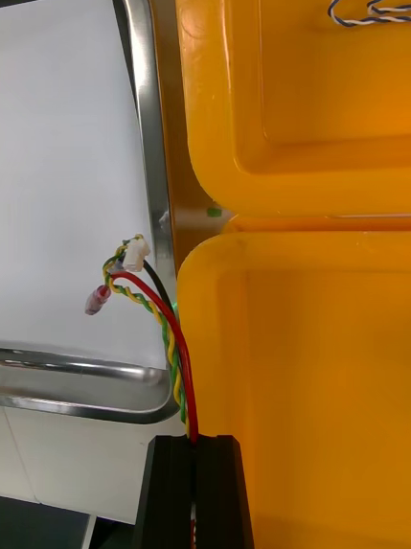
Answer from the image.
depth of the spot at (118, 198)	21 centimetres
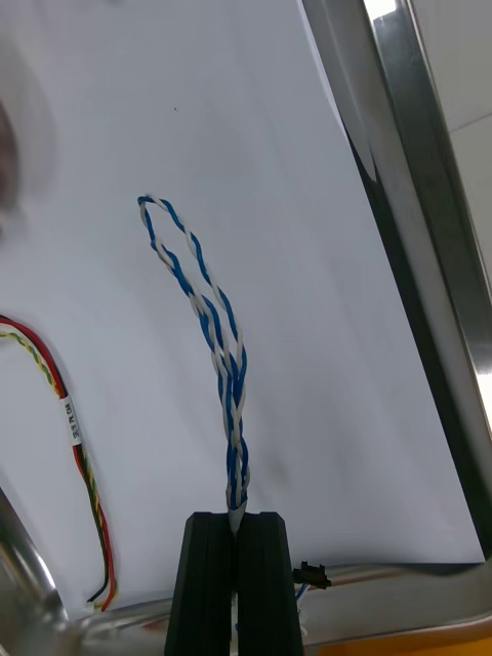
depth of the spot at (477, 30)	13 centimetres
